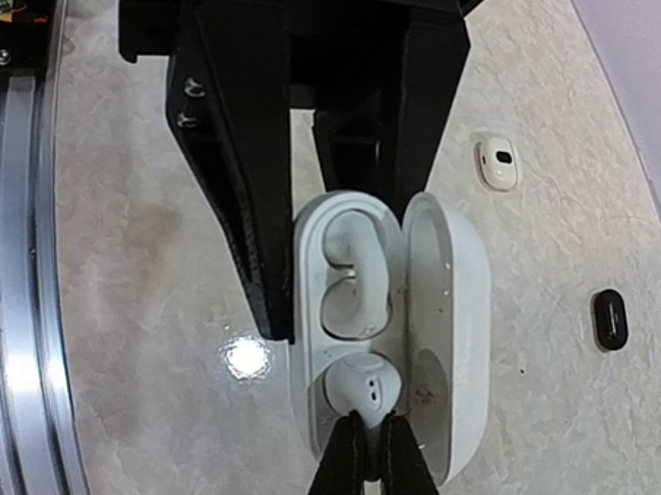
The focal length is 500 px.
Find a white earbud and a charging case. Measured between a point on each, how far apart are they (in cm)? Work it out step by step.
White earbud: at (354, 310), depth ~ 10.3 cm
Charging case: at (436, 335), depth ~ 10.0 cm
Gap in the image plane ~ 1.8 cm
Depth gap = 10.3 - 10.0 = 0.3 cm
Total distance = sqrt(gap in the image plane**2 + depth gap**2) = sqrt(1.8**2 + 0.3**2) = 1.8 cm
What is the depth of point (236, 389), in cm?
30.6
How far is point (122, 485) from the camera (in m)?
0.246
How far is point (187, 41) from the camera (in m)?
0.103
